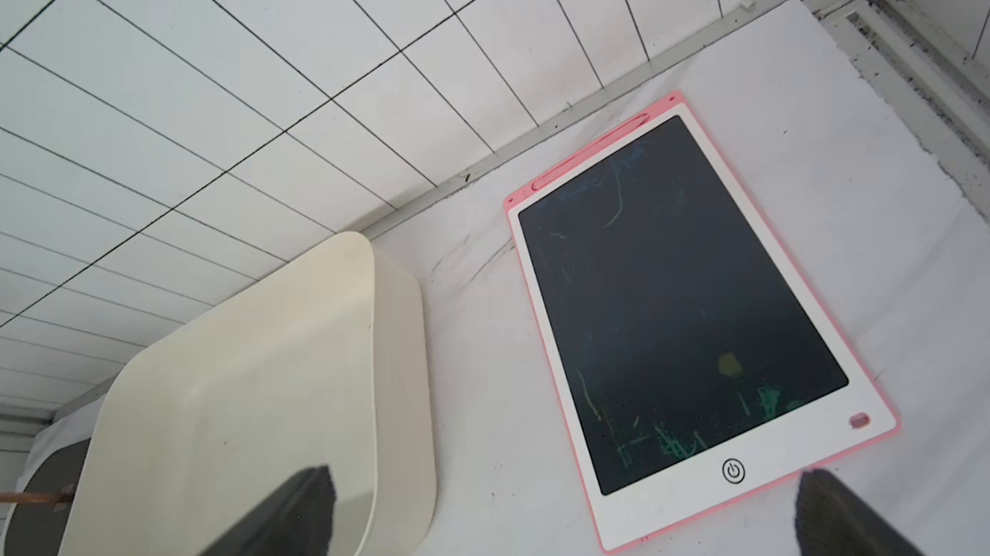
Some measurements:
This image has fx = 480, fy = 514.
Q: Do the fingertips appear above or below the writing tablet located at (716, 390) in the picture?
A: Below.
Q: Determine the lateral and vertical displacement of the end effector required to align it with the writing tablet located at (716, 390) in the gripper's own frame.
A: Right by 9.8 cm and down by 14.1 cm.
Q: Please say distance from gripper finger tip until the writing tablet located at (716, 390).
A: Approximately 24.2 cm.
